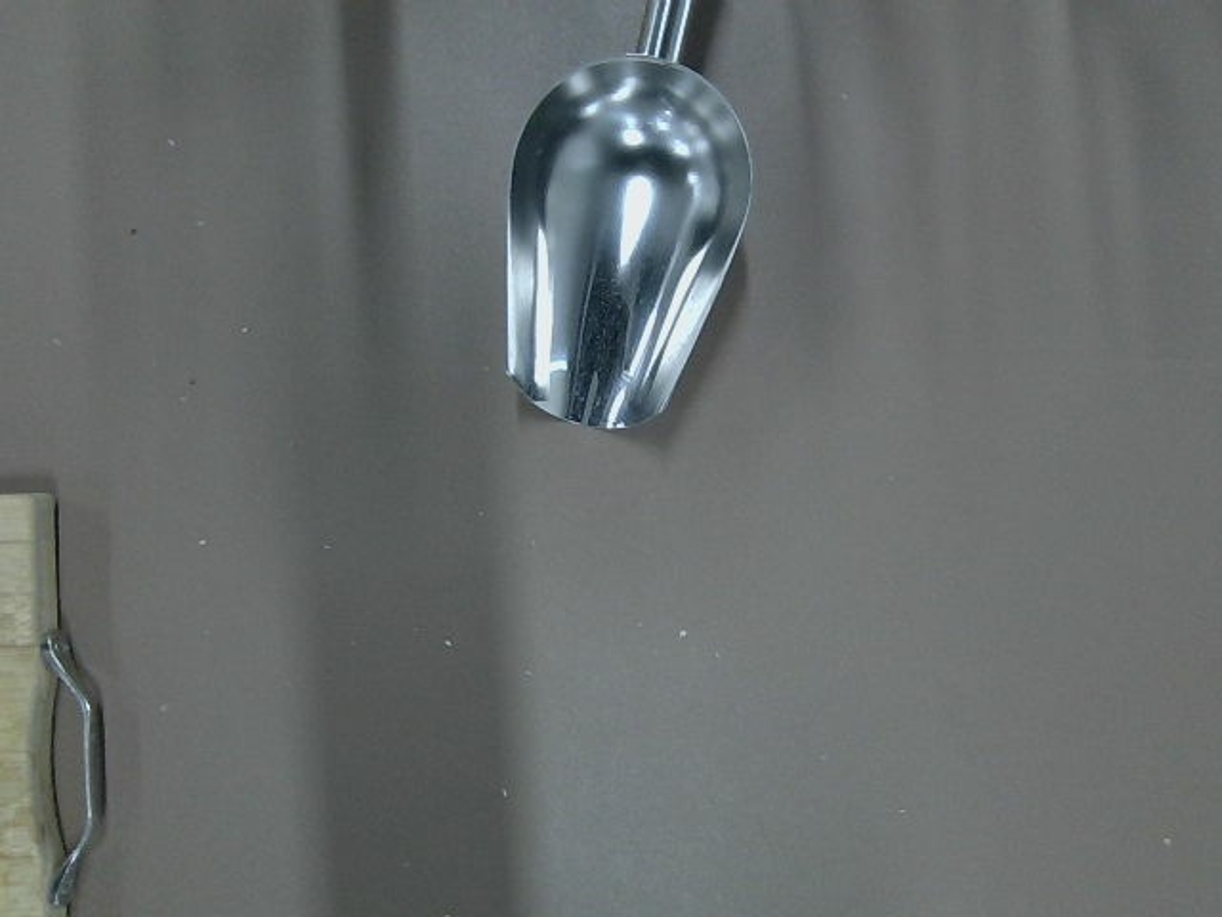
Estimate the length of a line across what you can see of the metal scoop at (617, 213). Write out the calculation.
Physical size ≈ 9.4 cm
Opposite edges: (507, 208), (748, 219)
Size in the image = sqrt((748 - 507)^2 + (219 - 208)^2) = 241 px
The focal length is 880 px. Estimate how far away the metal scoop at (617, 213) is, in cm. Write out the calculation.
Distance from the camera = focal length * physical size / size in the image = 880 * 9.4 / 241 = 34.3 cm
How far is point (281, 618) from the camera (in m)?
0.380
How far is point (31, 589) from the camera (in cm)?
36.9
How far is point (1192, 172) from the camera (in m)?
0.376
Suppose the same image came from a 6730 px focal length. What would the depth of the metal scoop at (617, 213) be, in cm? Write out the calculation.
Distance from the camera = focal length * physical size / size in the image = 6730 * 9.4 / 241 = 262.5 cm
